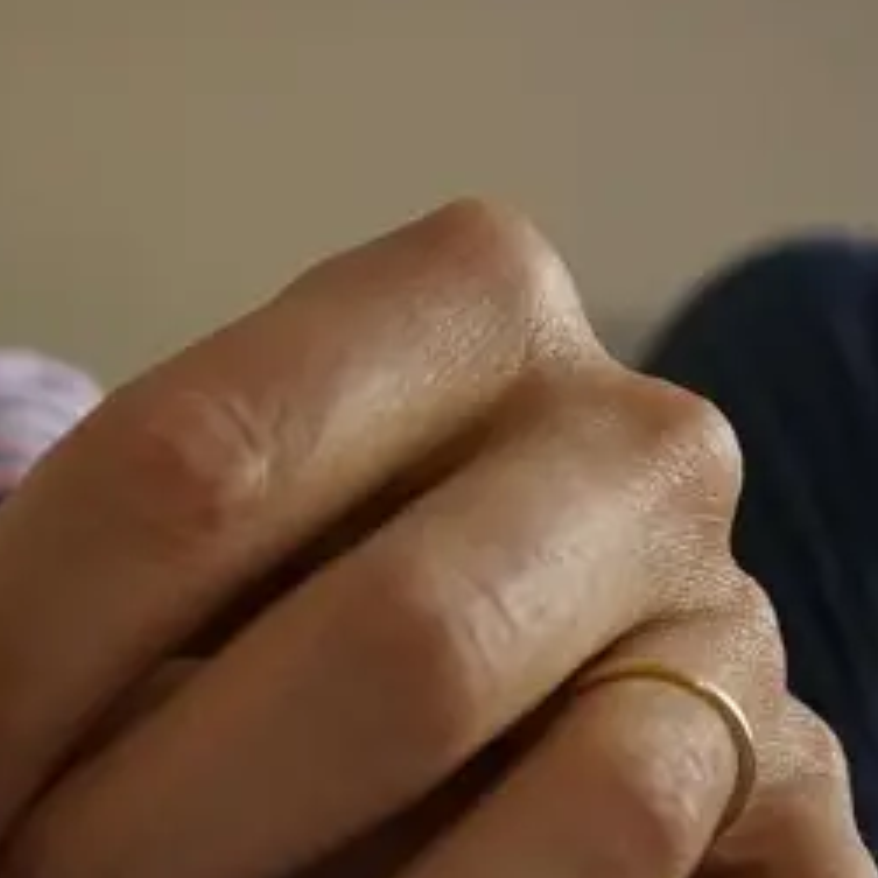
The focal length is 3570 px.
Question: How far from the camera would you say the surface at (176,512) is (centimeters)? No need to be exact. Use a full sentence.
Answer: The surface at (176,512) is at a depth of 32 centimeters.

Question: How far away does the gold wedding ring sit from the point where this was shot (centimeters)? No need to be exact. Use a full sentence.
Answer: From where the picture was taken, the gold wedding ring is about 34 centimeters away.

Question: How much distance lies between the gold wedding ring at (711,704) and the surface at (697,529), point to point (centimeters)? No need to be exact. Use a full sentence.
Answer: The estimated distance from the surface at (697,529) to the gold wedding ring at (711,704) is 2 centimeters.

